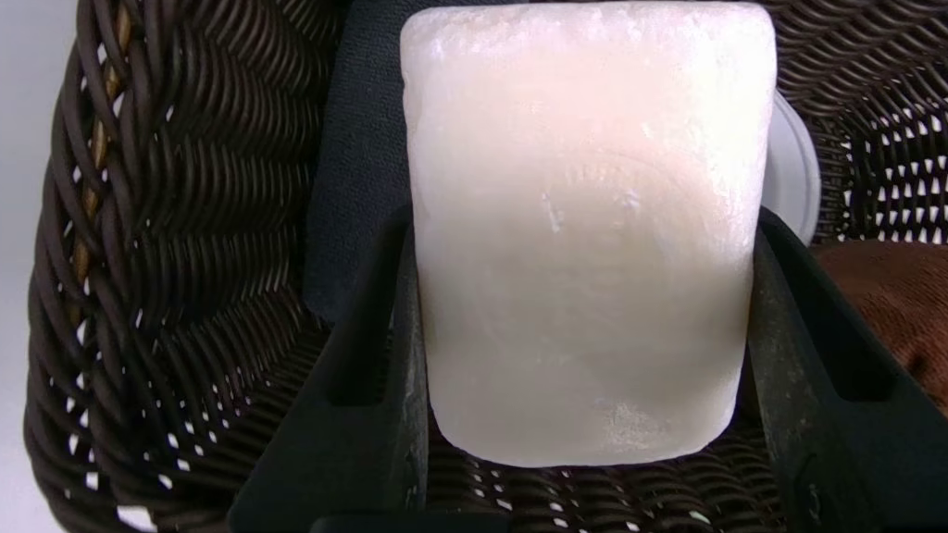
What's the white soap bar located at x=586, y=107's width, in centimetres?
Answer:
5.5 centimetres.
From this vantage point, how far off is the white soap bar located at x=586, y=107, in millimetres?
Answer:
90 millimetres.
